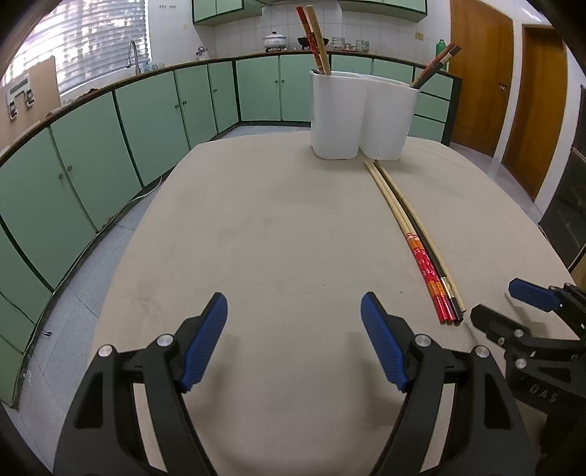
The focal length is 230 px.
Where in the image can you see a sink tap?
[134,55]

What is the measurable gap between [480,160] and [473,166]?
7.380 feet

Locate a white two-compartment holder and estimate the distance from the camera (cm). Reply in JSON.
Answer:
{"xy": [361, 115], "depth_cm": 25.4}

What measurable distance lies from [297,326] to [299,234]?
8.5 centimetres

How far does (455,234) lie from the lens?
19.4cm

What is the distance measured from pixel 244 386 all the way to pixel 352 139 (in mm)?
304

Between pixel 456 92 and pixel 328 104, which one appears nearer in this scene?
pixel 328 104

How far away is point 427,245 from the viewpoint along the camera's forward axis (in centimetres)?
18.2

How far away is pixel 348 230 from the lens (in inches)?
7.96

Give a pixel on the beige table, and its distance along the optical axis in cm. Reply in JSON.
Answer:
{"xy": [275, 238], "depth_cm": 19.7}

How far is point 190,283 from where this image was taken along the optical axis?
0.540ft

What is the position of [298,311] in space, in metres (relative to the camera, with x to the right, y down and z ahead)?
(0.002, 0.048, 0.148)

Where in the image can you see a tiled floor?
(84, 278)

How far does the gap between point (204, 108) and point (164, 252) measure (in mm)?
1825

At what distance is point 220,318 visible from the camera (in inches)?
4.17

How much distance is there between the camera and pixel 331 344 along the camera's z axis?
130 mm

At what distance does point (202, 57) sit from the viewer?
5.624 ft

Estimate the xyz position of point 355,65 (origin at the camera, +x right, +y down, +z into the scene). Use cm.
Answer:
(51.8, -148.8, 144.7)

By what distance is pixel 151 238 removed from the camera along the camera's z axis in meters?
0.204

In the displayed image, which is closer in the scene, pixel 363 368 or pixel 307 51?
pixel 363 368

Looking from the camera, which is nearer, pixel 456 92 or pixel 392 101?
pixel 392 101
